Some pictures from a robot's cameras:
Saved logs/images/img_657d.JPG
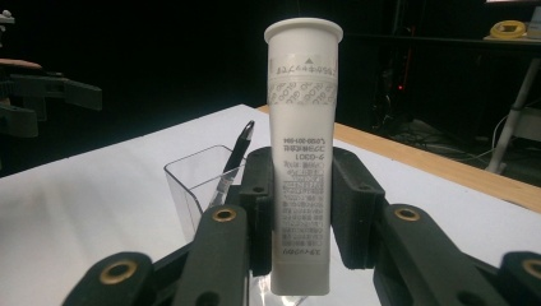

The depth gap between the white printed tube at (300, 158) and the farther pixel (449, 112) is 176 cm.
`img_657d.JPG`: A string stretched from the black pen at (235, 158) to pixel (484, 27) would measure 188 cm.
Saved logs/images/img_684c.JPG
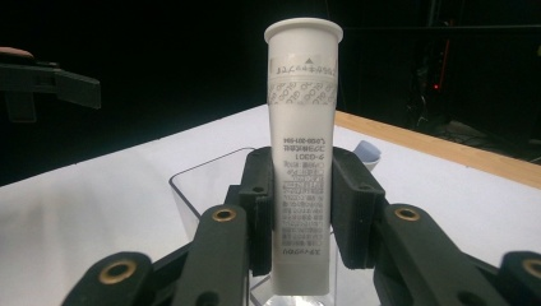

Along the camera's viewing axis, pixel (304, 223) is 9 cm out.
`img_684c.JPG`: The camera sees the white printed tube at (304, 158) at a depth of 8 cm.
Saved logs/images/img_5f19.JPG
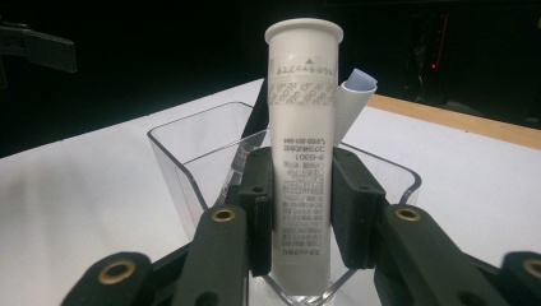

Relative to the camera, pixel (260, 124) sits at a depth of 15 cm.
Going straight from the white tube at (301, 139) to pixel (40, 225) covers 29 cm.
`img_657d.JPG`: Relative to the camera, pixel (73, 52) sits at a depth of 53 cm.
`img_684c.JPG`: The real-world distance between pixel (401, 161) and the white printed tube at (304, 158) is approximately 32 cm.
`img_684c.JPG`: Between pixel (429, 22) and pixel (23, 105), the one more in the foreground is pixel (23, 105).
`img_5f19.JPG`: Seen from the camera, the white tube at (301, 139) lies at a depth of 8 cm.
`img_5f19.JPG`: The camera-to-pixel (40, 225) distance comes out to 25 cm.
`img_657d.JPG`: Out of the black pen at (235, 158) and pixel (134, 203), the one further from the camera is pixel (134, 203).
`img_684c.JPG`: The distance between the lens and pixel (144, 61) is 54 cm.
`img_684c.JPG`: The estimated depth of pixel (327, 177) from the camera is 8 cm.
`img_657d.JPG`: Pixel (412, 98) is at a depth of 211 cm.
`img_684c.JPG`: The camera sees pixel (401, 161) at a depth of 36 cm.
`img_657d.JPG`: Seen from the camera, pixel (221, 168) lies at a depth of 28 cm.
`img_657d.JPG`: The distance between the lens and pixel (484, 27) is 151 cm.
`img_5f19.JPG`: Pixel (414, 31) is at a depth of 170 cm.
